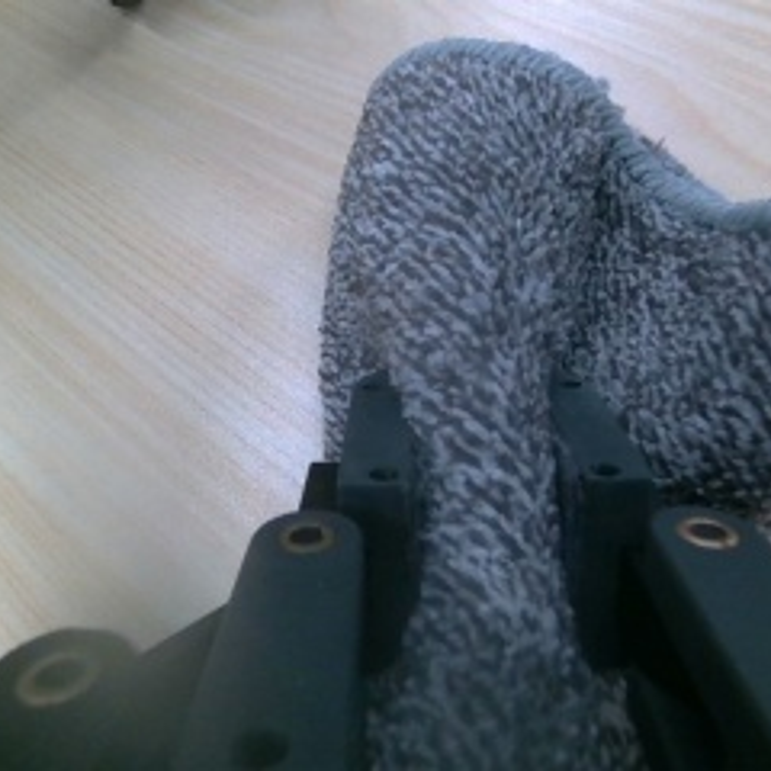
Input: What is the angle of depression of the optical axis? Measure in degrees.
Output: ~62°
